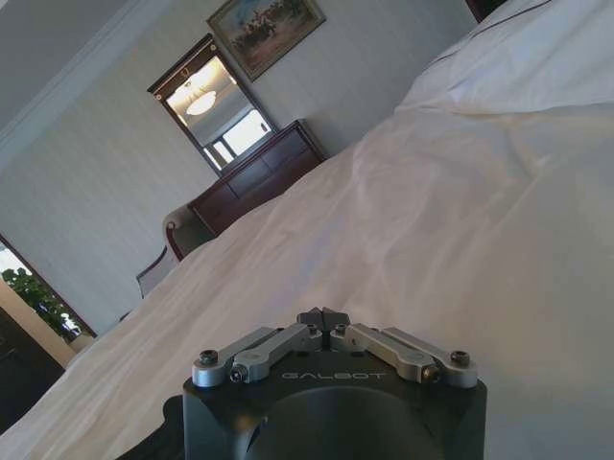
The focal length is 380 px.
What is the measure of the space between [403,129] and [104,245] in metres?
3.731

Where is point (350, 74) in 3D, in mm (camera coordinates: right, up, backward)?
(402, 1317, -3089)

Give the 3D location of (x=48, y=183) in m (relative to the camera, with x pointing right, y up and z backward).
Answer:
(-2.440, 0.483, -3.593)

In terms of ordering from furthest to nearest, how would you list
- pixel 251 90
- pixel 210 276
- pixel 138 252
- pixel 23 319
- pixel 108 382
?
pixel 23 319 > pixel 138 252 > pixel 251 90 > pixel 210 276 > pixel 108 382

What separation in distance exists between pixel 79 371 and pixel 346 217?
0.712 metres

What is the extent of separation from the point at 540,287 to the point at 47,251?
4.549 metres

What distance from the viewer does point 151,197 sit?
3.554m

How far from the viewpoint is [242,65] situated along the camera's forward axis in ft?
10.281

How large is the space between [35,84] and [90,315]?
7.571 ft

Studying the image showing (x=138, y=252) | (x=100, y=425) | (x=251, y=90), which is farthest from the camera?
(x=138, y=252)

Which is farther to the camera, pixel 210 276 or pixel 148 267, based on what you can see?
pixel 148 267

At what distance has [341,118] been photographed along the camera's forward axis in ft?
10.509

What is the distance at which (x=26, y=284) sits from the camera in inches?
160.12

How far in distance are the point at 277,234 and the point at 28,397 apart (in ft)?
15.246

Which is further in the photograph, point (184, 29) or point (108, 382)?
point (184, 29)

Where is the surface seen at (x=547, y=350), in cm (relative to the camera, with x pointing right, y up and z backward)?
(10.0, -4.8, -15.2)

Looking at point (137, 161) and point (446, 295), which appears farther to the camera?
point (137, 161)

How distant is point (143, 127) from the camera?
3.355 m

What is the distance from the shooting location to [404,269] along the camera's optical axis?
11.24 inches

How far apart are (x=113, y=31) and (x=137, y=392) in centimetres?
350.0

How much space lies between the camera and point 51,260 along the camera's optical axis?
384.7cm

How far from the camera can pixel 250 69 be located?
10.298ft

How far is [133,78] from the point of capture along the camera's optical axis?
3230 millimetres
